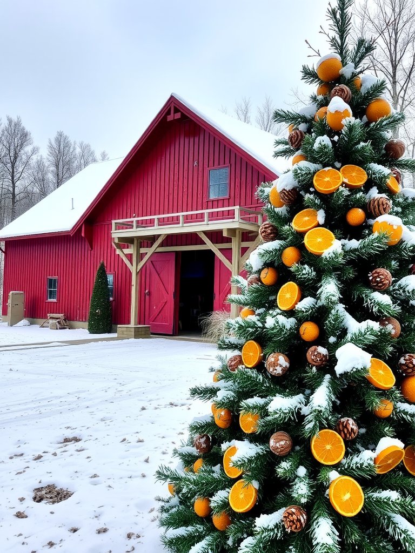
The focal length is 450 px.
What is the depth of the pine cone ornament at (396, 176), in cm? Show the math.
Edges: (391, 169), (401, 182)
Physical size ≈ 7.4 cm
Size in pixels = √((401 − 391)² + (182 − 169)²) = 16 px
Depth = focal length × physical size / size in pixels = 450 × 7.4 / 16 = 208.1 cm
